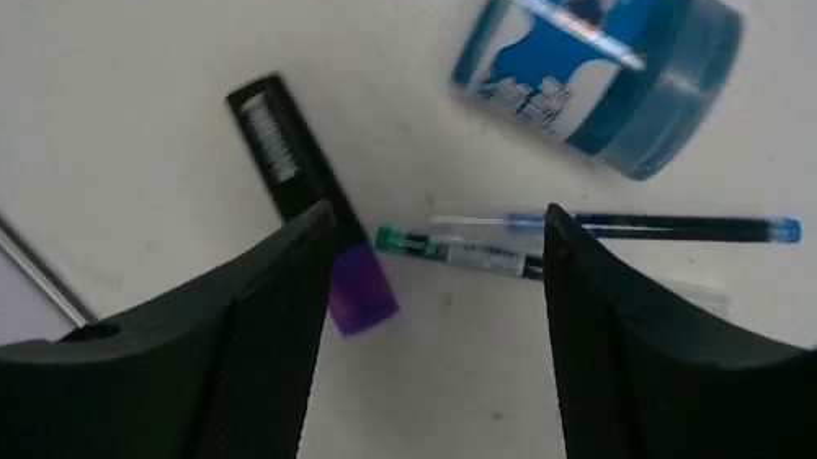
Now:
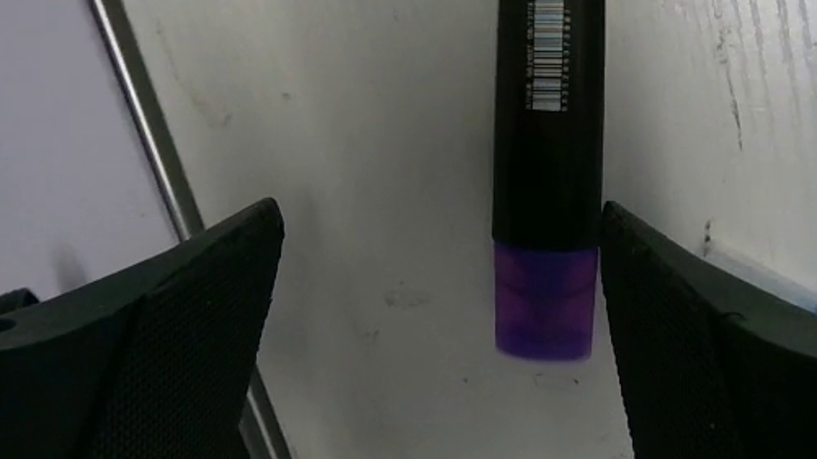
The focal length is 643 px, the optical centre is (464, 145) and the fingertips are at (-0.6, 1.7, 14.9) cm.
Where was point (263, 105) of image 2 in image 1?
[137, 262]
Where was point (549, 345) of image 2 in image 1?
[373, 313]
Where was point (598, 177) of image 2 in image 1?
[343, 197]
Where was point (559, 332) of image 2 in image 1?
[376, 303]
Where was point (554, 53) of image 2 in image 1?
[276, 140]
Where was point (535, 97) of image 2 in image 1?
[278, 173]
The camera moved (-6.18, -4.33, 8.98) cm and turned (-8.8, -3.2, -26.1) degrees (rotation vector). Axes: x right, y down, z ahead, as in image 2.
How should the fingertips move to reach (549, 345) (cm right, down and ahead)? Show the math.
Match in image 1: (373, 313)
Lens distortion: small
Without the rotation = (373, 313) rotated by (8.8, 3.2, 26.1) degrees = (369, 166)
Shift in x = 369 - 549 = -180 px
Pixels from centre = 369 - 464 = -95 px
Depth = (focal length * move right - pixels from centre * move ahead) / shift = (643 * (-6.18) - (-95) * 8.98) / (-180) = (-3973.74 - (-853.1)) / (-180) = -3120.64 / (-180) = 17.3 cm
Right of the camera = (x - centre x) * depth / focal length = (549 - 464) * 17.3 / 643 = 2.3 cm
Down from the camera = (y - centre y) * depth / focal length = (345 - 145) * 17.3 / 643 = 5.4 cm
From the fingertips = (right, down, depth) - fingertips = (2.3, 5.4, 17.3) - (-0.6, 1.7, 14.9) = (2.9, 3.7, 2.4) cm
Between the fingers? no
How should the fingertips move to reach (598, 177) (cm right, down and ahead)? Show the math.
Match in image 1: (343, 197)
Lens distortion: small
Without the rotation = (343, 197) rotated by (8.8, 3.2, 26.1) degrees = (390, 51)
Shift in x = 390 - 598 = -208 px
Pixels from centre = 390 - 464 = -74 px
Depth = (focal length * move right - pixels from centre * move ahead) / shift = (643 * (-6.18) - (-74) * 8.98) / (-208) = (-3973.74 - (-664.52)) / (-208) = -3309.22 / (-208) = 15.9 cm
Right of the camera = (x - centre x) * depth / focal length = (598 - 464) * 15.9 / 643 = 3.3 cm
Down from the camera = (y - centre y) * depth / focal length = (177 - 145) * 15.9 / 643 = 0.8 cm
From the fingertips = (right, down, depth) - fingertips = (3.3, 0.8, 15.9) - (-0.6, 1.7, 14.9) = (3.9, -0.9, 1.0) cm
Between the fingers? maybe
